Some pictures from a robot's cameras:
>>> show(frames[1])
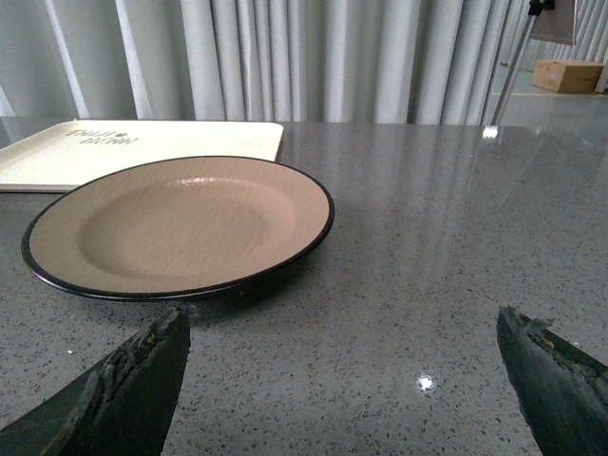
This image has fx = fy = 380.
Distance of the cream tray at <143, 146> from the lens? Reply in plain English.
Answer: Seen from the camera, the cream tray at <143, 146> lies at a depth of 22.4in.
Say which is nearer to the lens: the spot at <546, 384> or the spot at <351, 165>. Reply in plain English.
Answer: For the spot at <546, 384> versus the spot at <351, 165>, closer to the camera is the spot at <546, 384>.
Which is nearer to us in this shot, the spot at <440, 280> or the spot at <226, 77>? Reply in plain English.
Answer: Comparing the spot at <440, 280> with the spot at <226, 77>, the nearer to the camera is the spot at <440, 280>.
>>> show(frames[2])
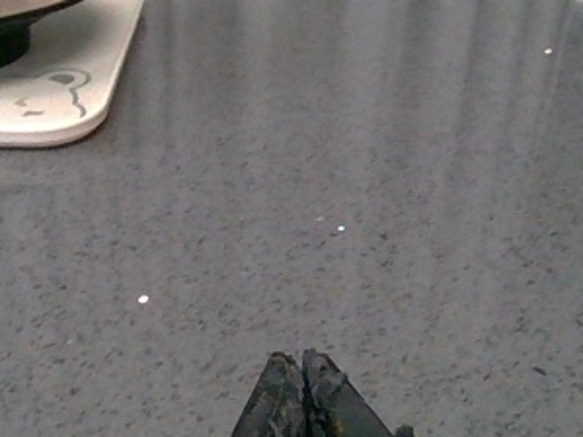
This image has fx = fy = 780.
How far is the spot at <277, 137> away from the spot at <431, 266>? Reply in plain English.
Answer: The distance separating the spot at <277, 137> and the spot at <431, 266> is roughly 5.1in.
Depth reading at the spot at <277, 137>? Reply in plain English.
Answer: The estimated depth of the spot at <277, 137> from the camera is 16.2in.
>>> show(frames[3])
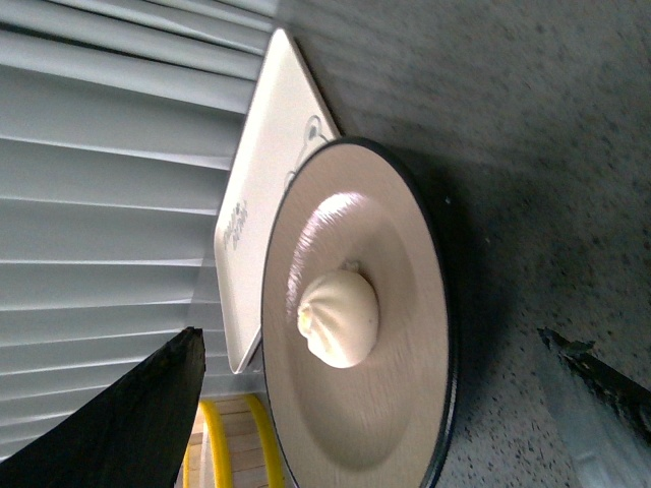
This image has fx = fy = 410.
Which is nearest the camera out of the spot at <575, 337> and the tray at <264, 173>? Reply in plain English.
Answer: Between the tray at <264, 173> and the spot at <575, 337>, the nearer to the camera turns out to be the spot at <575, 337>.
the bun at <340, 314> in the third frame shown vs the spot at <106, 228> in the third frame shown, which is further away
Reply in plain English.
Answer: Looking at the bun at <340, 314> in the third frame shown and the spot at <106, 228> in the third frame shown, the one further back is the spot at <106, 228> in the third frame shown.
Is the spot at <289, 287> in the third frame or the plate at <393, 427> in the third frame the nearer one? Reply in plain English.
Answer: Weighing the spot at <289, 287> in the third frame against the plate at <393, 427> in the third frame for camera distance, the nearer is the plate at <393, 427> in the third frame.
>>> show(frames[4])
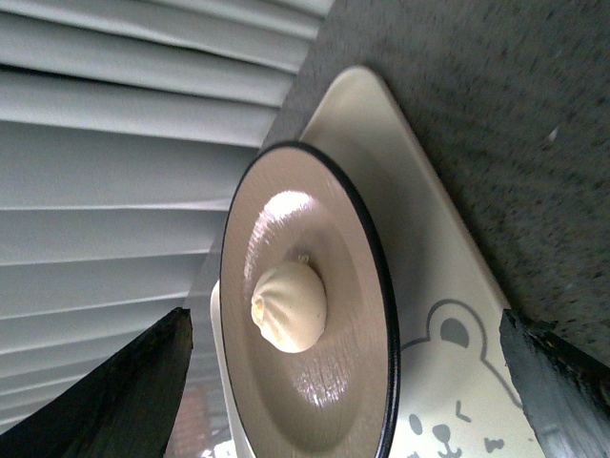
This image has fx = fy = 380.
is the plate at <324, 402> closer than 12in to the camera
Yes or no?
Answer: Yes.
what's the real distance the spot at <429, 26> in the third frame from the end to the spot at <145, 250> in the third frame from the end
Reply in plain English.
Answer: The straight-line distance between the spot at <429, 26> in the third frame from the end and the spot at <145, 250> in the third frame from the end is 14.0in.
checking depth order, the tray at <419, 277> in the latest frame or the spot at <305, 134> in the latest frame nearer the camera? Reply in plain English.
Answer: Out of the tray at <419, 277> in the latest frame and the spot at <305, 134> in the latest frame, closest to the camera is the tray at <419, 277> in the latest frame.
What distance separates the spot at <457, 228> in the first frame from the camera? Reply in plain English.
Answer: The camera is separated from the spot at <457, 228> in the first frame by 14.6in.
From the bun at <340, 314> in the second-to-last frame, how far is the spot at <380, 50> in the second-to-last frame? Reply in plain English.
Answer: The bun at <340, 314> in the second-to-last frame and the spot at <380, 50> in the second-to-last frame sit about 7.6in from each other.
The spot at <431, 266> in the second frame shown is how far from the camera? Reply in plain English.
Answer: Relative to the camera, the spot at <431, 266> in the second frame shown sits at a depth of 12.5in.
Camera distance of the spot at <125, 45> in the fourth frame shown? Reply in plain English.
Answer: The camera depth at the spot at <125, 45> in the fourth frame shown is 10.0in.
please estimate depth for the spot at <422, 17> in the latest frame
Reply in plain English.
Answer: From where the picture was taken, the spot at <422, 17> in the latest frame is about 7.7in away.
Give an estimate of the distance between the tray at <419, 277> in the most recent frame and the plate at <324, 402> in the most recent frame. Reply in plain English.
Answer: From the tray at <419, 277> in the most recent frame to the plate at <324, 402> in the most recent frame it is 4.0in.
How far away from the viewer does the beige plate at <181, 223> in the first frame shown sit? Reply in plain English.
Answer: Along the camera's viewing axis, the beige plate at <181, 223> in the first frame shown is 13.0in out.
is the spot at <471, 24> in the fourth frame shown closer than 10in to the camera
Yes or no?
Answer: Yes.
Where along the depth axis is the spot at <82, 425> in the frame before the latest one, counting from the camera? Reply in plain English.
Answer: The spot at <82, 425> in the frame before the latest one appears at a camera distance of 2.6in.
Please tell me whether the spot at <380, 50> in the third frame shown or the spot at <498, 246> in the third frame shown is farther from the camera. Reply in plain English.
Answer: Of the spot at <380, 50> in the third frame shown and the spot at <498, 246> in the third frame shown, the camera is farther from the spot at <380, 50> in the third frame shown.
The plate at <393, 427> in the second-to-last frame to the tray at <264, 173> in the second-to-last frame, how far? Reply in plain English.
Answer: The direct distance between the plate at <393, 427> in the second-to-last frame and the tray at <264, 173> in the second-to-last frame works out to 14.3in.
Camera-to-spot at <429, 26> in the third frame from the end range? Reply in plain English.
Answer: The spot at <429, 26> in the third frame from the end has a depth from the camera of 23.1in.
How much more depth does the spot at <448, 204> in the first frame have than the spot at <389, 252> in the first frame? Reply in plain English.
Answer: Taking the spot at <389, 252> in the first frame as the reference, the spot at <448, 204> in the first frame is farther away by 3.3in.
